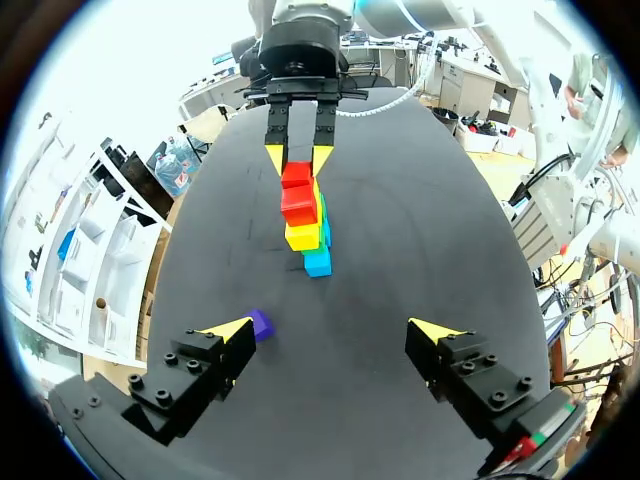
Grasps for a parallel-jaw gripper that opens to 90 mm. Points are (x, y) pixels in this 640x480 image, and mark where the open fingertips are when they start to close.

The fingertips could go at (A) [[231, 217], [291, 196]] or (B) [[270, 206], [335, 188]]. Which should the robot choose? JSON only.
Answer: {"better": "B", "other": "finger_hits_object"}

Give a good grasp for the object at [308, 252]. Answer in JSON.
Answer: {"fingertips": [[279, 210], [326, 203]]}

